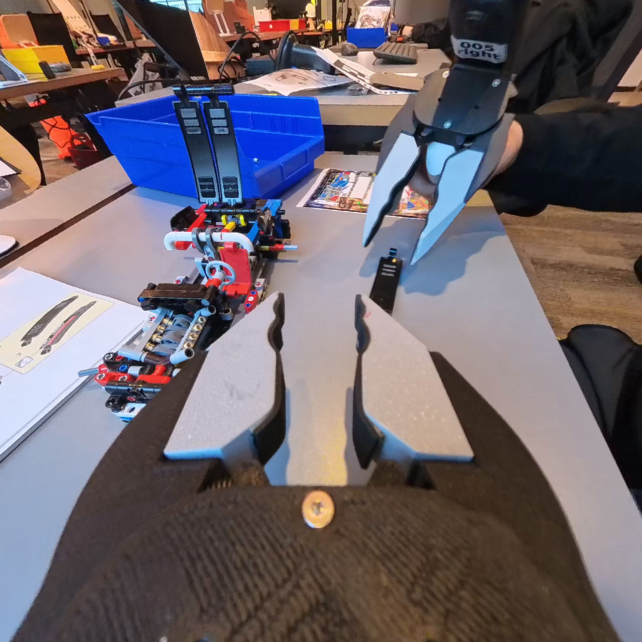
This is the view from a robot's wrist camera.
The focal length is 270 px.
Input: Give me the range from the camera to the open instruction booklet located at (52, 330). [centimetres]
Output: 24.1
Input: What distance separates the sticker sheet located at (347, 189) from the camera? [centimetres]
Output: 43.5
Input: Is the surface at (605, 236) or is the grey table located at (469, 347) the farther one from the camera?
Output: surface at (605, 236)
